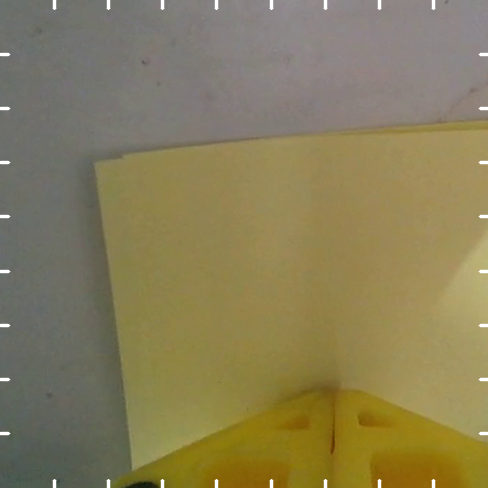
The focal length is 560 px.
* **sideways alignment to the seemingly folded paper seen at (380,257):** right by 0.7 centimeters
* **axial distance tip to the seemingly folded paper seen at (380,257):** 0.6 centimeters
